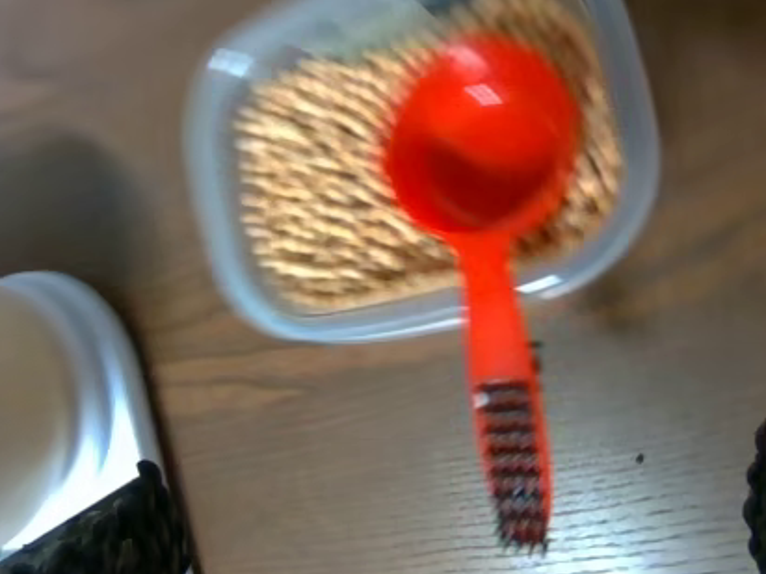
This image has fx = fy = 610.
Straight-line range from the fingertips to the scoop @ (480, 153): 13.2 centimetres.
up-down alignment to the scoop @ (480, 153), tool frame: 3.0 centimetres up.
